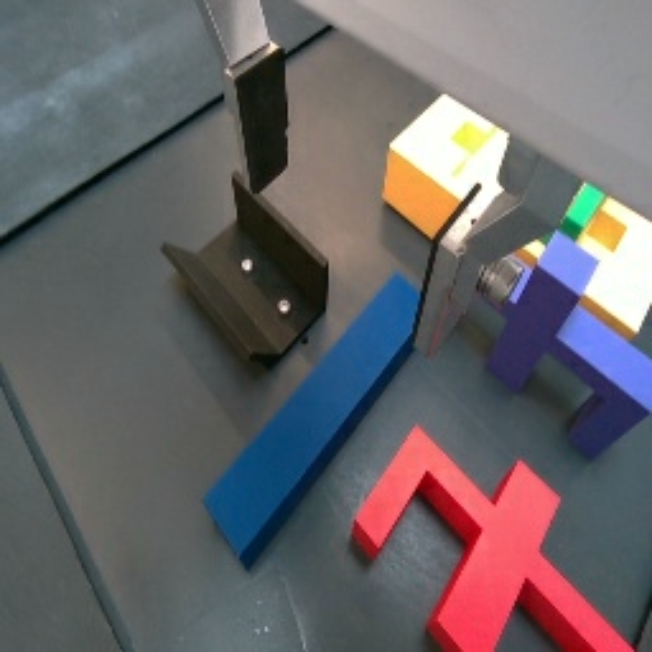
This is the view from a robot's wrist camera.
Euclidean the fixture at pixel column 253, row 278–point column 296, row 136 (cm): 17.3
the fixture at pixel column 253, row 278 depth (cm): 36.5
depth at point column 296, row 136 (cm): 46.7
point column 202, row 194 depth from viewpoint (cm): 42.3
